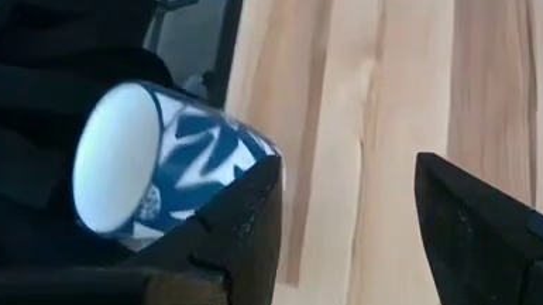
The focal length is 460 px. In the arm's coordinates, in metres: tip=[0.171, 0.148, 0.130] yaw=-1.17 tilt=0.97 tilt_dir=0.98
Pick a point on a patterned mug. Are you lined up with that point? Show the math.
Patterned mug: pixel (165, 150)
Going straight down, the gripper lands at: (522, 229)
Gap right in the picture ≈ -0.128 m
Gap up in the picture ≈ 0.036 m
Picture right, in the arm's axes = (cos(yaw), sin(yaw)) = (cos(-1.17), sin(-1.17)) = (0.390, -0.921)
Picture up, in the arm's axes = (-sin(yaw), cos(yaw)) = (0.921, 0.390)
Move = gap right * picture right + gap up * picture up = -0.128 * (0.390, -0.921) + 0.036 * (0.921, 0.390) = (-0.017, 0.132) m
Target = tip + move = (0.171, 0.148) + (-0.017, 0.132) = (0.154, 0.280) m
Distance to move = sqrt((-0.017)^2 + 0.132^2) = 0.133 m
Lined up (within 0.02 m)? 0.133 >= 0.02, so no
